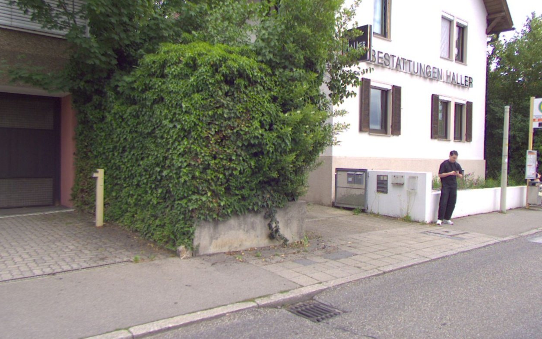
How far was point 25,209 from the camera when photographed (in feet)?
32.4

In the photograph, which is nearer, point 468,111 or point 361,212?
point 361,212

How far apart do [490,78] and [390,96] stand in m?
8.67

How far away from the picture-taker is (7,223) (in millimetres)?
8029

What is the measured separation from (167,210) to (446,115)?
13.3m

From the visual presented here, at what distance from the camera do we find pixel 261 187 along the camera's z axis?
704cm

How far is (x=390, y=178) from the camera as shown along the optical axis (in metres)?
11.2

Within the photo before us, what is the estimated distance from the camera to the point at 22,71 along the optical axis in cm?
827

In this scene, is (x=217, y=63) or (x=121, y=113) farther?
(x=121, y=113)

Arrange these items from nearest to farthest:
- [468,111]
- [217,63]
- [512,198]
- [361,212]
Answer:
[217,63] < [361,212] < [512,198] < [468,111]

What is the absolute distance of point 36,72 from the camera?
8.35 metres

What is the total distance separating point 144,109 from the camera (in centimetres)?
733

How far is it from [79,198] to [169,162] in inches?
173

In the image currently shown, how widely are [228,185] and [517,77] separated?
58.1 feet

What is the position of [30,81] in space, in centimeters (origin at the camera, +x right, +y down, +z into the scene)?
(-491, -172, 859)

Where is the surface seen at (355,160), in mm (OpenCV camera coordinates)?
(2564, -252, 13200)

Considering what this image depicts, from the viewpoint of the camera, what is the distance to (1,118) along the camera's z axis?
10.2 meters

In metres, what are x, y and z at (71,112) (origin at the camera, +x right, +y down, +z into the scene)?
(-4.82, -1.32, 10.23)

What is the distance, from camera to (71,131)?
1025 cm

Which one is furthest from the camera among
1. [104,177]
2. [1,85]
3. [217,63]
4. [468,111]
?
[468,111]

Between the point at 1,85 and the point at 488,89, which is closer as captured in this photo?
the point at 1,85

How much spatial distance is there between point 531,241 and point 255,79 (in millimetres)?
6383

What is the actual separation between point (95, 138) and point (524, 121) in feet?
58.6
